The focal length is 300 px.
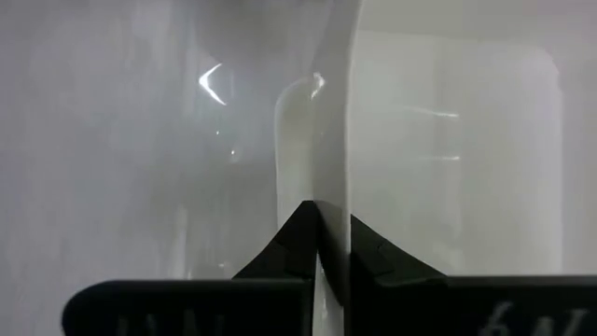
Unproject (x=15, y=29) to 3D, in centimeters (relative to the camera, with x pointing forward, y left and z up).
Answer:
(24.8, 23.0, 11.4)

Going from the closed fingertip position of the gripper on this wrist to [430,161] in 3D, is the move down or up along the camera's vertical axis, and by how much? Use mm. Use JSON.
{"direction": "up", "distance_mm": 22}

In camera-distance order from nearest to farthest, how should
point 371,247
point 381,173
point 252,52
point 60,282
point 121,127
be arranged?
1. point 371,247
2. point 381,173
3. point 60,282
4. point 121,127
5. point 252,52

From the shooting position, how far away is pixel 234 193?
22.8 cm

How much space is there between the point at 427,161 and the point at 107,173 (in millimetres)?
217

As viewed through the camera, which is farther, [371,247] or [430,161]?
[430,161]

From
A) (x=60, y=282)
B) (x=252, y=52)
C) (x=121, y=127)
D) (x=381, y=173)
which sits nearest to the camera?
(x=381, y=173)

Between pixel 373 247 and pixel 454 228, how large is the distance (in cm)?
12.3

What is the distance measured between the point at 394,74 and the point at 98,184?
0.21 m

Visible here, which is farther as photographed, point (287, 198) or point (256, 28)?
point (256, 28)

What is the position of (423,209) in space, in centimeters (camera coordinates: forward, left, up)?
(16.6, -7.0, -2.2)

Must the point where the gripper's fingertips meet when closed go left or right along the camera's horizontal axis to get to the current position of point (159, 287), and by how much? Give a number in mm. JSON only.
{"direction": "left", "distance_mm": 27}

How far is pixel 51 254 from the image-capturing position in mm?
202

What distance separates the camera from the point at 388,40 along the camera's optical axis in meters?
0.17

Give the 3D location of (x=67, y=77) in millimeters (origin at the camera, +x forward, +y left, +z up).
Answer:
(240, 182, 72)

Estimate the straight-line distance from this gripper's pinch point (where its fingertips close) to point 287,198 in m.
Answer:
0.12

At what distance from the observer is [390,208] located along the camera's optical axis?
0.530 feet

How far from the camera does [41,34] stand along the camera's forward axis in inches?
9.80

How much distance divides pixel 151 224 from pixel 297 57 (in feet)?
0.59

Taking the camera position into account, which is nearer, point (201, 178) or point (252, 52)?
point (201, 178)

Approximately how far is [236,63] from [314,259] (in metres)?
0.23

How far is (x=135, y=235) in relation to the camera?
0.21 m

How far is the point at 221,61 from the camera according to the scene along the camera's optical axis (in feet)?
0.85

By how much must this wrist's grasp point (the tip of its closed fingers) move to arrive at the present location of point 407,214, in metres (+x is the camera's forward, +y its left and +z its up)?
(0.055, -0.049, -0.006)

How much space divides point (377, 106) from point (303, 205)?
0.09 meters

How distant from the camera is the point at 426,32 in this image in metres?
0.17

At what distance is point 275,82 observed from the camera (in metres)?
0.26
